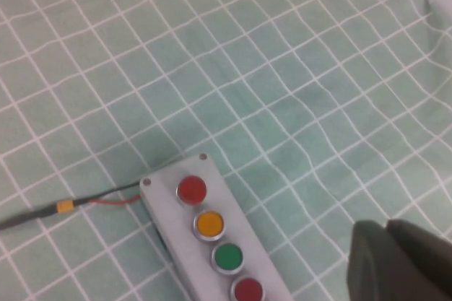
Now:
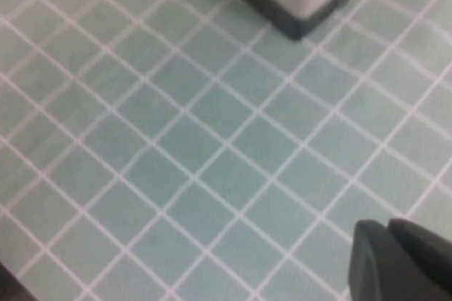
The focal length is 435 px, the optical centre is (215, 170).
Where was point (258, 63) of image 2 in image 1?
out of view
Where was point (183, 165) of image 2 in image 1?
out of view
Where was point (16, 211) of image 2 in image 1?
out of view
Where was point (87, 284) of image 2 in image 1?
out of view
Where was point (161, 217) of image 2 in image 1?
out of view
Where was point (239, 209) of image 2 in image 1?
out of view
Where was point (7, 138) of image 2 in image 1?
out of view
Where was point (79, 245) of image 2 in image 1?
out of view
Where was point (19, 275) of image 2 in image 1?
out of view
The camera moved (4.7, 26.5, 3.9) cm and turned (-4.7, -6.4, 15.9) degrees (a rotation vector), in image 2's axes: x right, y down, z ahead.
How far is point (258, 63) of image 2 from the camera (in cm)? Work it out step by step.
Same point in image 1: out of view, so can't triangulate
Estimated depth ≈ 37.9 cm
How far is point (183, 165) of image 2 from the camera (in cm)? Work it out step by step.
Same point in image 1: out of view, so can't triangulate
Estimated depth ≈ 35.5 cm
